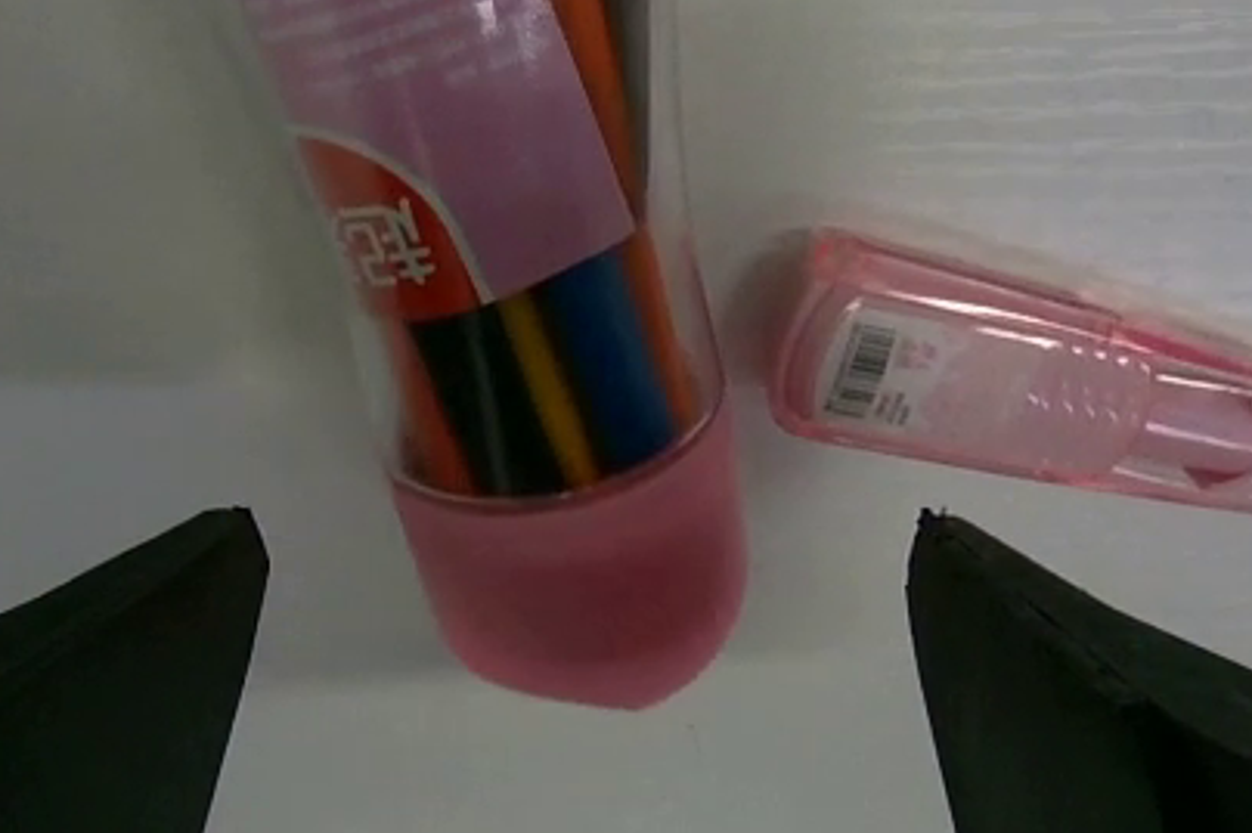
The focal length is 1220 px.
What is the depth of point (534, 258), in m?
0.119
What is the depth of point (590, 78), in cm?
11.3
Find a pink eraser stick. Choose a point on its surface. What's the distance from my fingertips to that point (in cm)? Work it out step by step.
Where the fingertips would meet: pixel (573, 539), depth ≈ 14.9 cm
Pink eraser stick: pixel (965, 363), depth ≈ 15.5 cm
Ahead = object depth - fingertip depth = 15.5 - 14.9 = 0.6 cm
Right of the fingertips ≈ 5.0 cm
Down from the fingertips ≈ -2.2 cm
Distance = sqrt(ahead^2 + right^2 + down^2) = sqrt(0.6^2 + 5.0^2 + (-2.2)^2) = 5.5 cm
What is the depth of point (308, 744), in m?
0.202
